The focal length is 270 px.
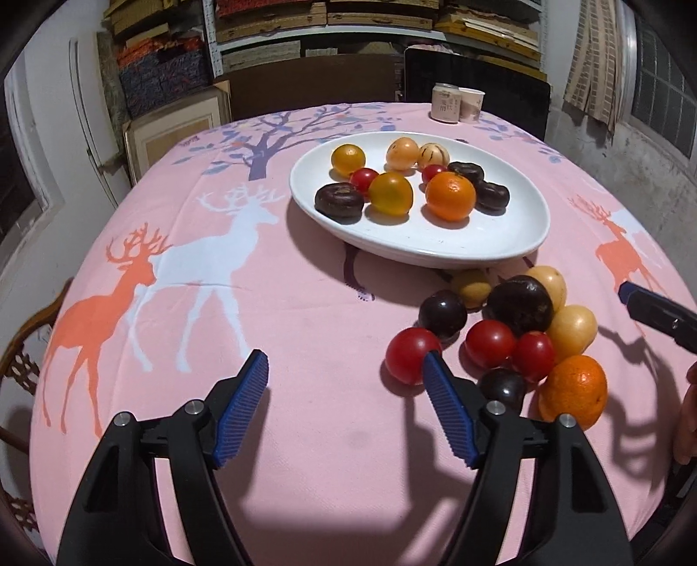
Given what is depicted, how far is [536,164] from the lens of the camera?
1.147 feet

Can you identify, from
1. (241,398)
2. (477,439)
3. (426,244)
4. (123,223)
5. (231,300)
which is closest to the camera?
(477,439)

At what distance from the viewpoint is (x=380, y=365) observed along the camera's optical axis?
0.491 ft

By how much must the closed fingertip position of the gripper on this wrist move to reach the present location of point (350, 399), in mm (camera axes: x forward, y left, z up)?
(6, -3, -26)

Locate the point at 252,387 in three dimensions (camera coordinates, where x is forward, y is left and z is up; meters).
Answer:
(0.099, 0.037, -0.040)

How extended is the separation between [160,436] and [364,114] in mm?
613

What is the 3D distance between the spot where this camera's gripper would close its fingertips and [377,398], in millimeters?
32

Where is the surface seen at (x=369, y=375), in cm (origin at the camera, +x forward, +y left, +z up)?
(14.6, -1.4, -5.0)

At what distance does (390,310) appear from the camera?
176 millimetres

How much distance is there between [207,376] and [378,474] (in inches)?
4.44

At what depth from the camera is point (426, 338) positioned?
129mm

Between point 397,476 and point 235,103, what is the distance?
1.458 meters

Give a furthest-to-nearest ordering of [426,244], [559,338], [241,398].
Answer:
1. [426,244]
2. [559,338]
3. [241,398]

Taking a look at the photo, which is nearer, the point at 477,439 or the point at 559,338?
the point at 477,439

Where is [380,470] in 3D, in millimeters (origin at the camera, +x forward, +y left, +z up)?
(110, -18, -91)

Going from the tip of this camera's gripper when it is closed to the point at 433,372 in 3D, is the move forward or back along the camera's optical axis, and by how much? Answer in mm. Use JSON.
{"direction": "back", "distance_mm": 28}

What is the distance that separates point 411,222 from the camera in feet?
0.723

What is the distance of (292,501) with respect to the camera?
98 mm

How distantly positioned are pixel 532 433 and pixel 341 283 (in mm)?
153

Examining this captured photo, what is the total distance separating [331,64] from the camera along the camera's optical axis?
96.3 cm

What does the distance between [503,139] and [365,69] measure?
3.196ft

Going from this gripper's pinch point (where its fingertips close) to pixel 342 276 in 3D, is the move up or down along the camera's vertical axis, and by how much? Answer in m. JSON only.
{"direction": "up", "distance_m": 0.043}

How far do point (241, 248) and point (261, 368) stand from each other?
0.138 m

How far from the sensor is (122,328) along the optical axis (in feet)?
0.521

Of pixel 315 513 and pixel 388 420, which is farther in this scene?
pixel 388 420

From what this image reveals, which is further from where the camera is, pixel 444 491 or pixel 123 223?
pixel 123 223

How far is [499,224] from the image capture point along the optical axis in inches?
8.69
